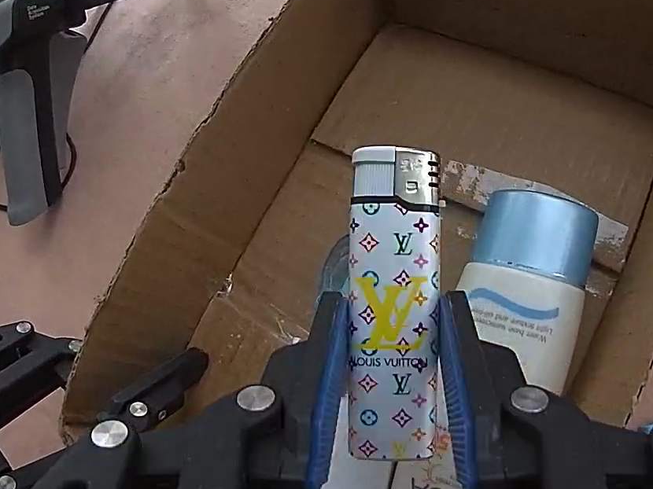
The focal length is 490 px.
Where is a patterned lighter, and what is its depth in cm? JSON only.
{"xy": [396, 216], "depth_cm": 12.1}
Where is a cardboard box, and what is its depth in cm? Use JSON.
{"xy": [575, 77], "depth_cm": 21.5}
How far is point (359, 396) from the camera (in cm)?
11.2
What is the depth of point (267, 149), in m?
0.215
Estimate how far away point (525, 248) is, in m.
0.161
